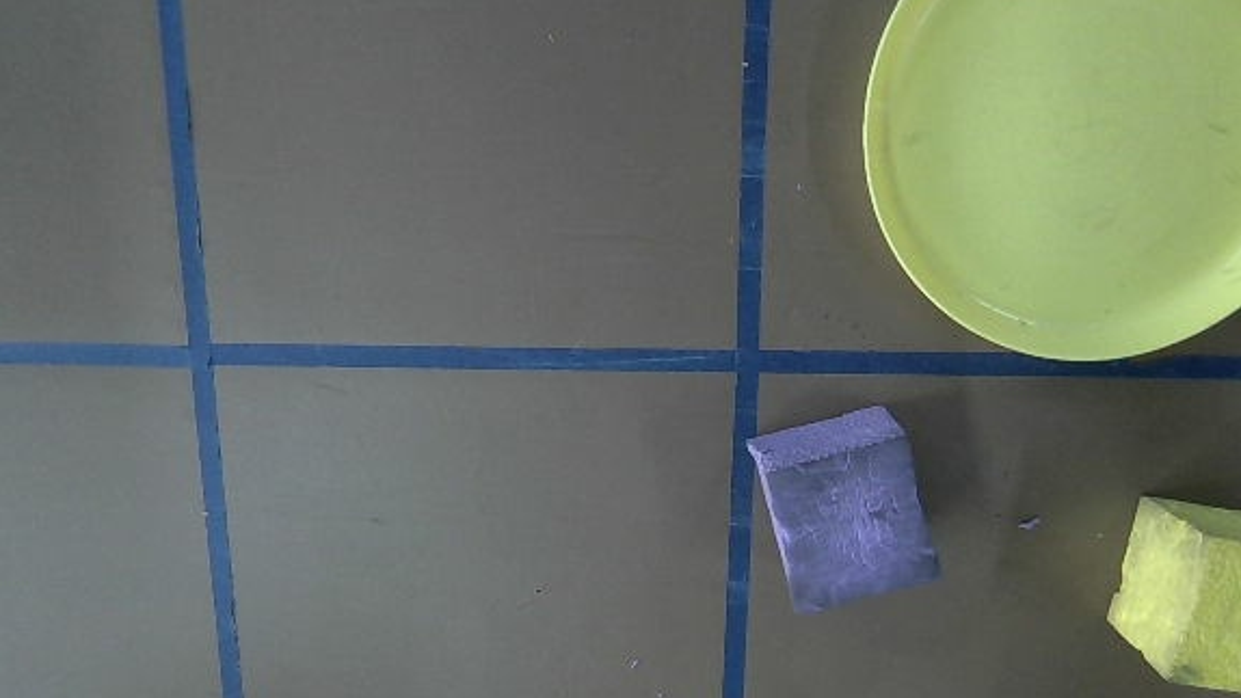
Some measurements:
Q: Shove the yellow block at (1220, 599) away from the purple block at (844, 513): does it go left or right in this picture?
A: Right
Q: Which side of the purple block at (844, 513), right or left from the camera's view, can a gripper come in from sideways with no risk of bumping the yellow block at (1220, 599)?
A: Left
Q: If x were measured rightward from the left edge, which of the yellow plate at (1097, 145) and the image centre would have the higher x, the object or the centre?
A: The object
